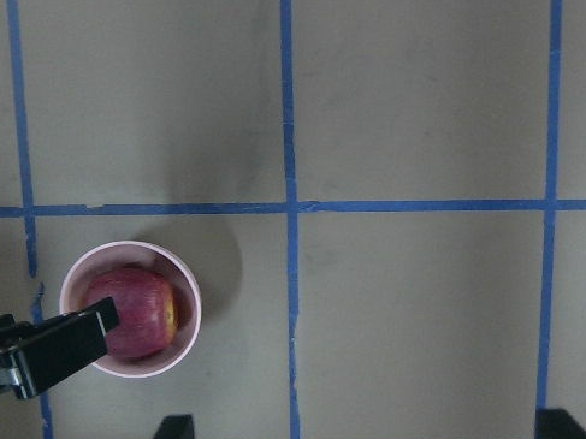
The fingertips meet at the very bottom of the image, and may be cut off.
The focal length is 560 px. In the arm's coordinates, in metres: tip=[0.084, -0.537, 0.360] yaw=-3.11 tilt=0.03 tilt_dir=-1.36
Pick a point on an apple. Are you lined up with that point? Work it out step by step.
Apple: at (134, 312)
Going straight down, the gripper lands at: (338, 257)
Offset right in the picture ≈ -0.172 m
Offset up in the picture ≈ -0.034 m
Picture right, in the arm's axes = (cos(yaw), sin(yaw)) = (cos(-3.11), sin(-3.11)) = (-1.000, -0.032)
Picture up, in the arm's axes = (-sin(yaw), cos(yaw)) = (0.032, -1.000)
Move = offset right × picture right + offset up × picture up = -0.172 × (-1.000, -0.032) + (-0.034) × (0.032, -1.000) = (0.171, 0.040) m
Goal = tip + move = (0.084, -0.537) + (0.171, 0.040) = (0.255, -0.497) m
Distance to move = √(0.171² + 0.040²) = 0.176 m
Lined up (within 0.02 m)? 0.176 ≥ 0.02, so no
